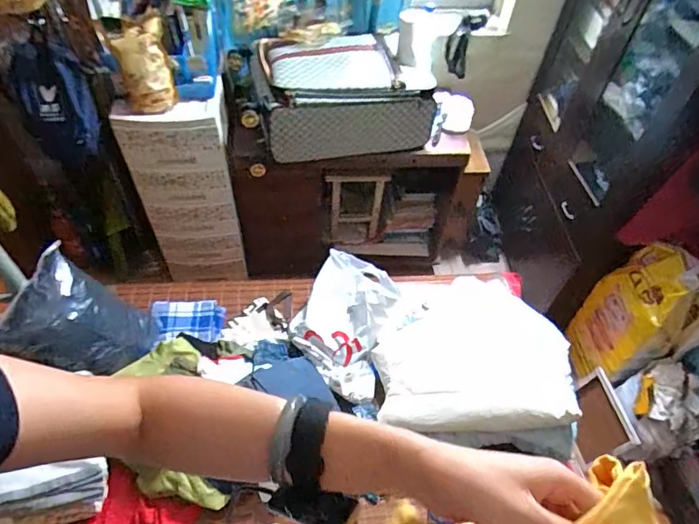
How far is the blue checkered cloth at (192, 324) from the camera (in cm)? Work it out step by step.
Edge pixels: (150, 316), (226, 316)
Physical size ~ 25.7 cm
Size in the image = 226 - 150 = 76 px
Focal length ~ 490 px
Depth = focal length * physical size / size in the image = 490 * 25.7 / 76 = 165.7 cm
